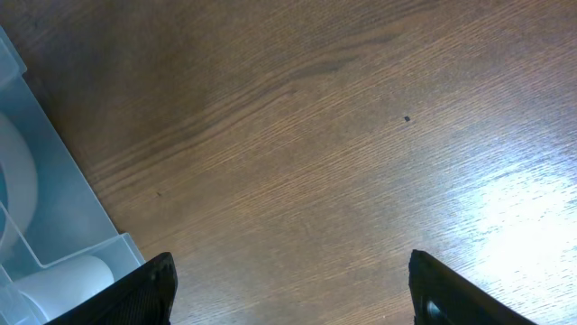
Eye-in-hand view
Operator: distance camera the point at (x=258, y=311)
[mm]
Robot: Close to 312 millimetres.
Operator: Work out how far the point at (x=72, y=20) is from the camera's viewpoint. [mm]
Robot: It's about 298 millimetres away.
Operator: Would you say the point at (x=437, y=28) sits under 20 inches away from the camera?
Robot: yes
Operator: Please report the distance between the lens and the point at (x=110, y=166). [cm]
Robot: Its depth is about 31.5 centimetres.
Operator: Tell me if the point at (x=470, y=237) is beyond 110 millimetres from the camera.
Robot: yes
